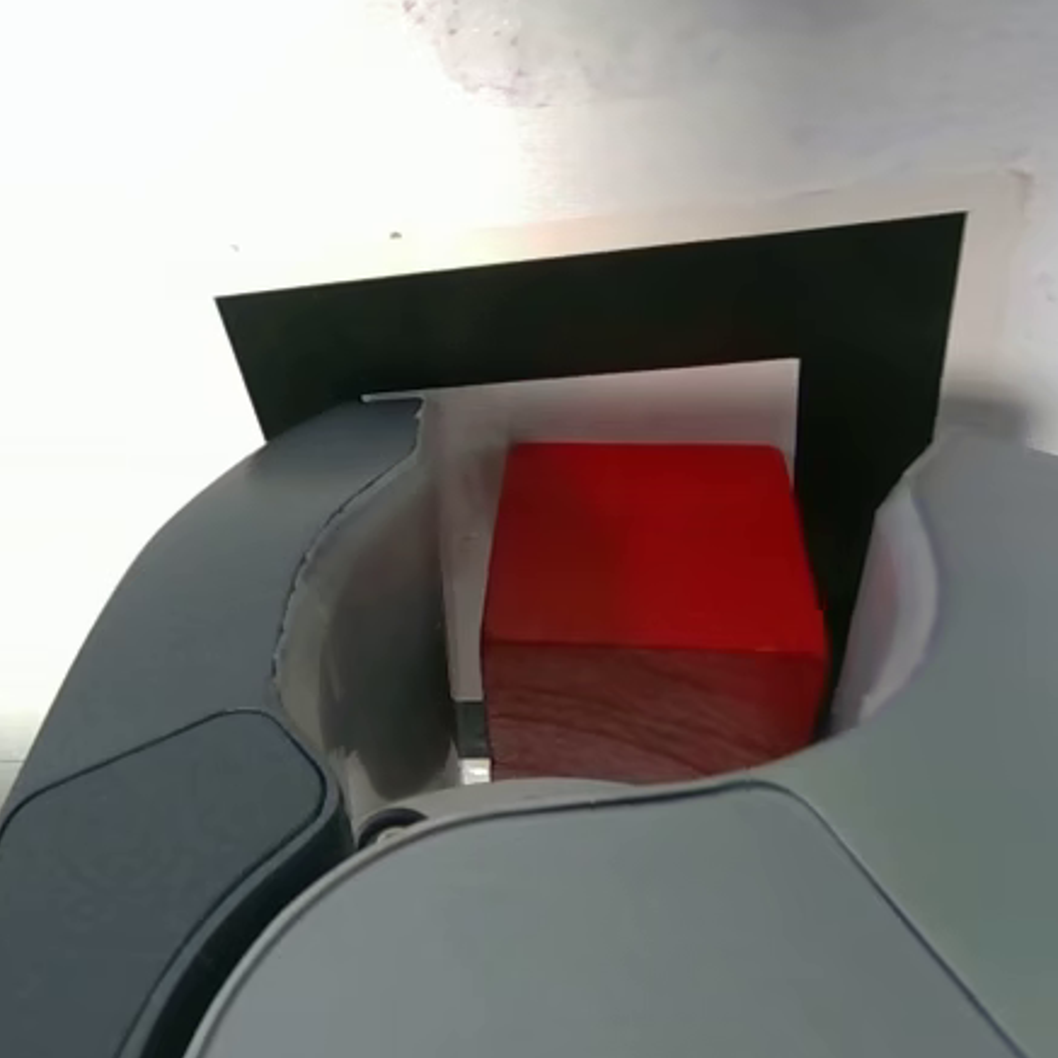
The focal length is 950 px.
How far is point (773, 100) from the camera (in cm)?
10.7
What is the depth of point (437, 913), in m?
0.056
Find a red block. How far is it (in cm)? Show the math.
Position in the image: (654, 621)
Opposite edges: (485, 612), (819, 612)
Span in pixels = 819 - 485 = 334 px
Physical span ≈ 3.9 cm
Distance = focal length × physical span / span in pixels = 950 × 3.9 / 334 = 11.1 cm
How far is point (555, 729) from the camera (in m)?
0.121
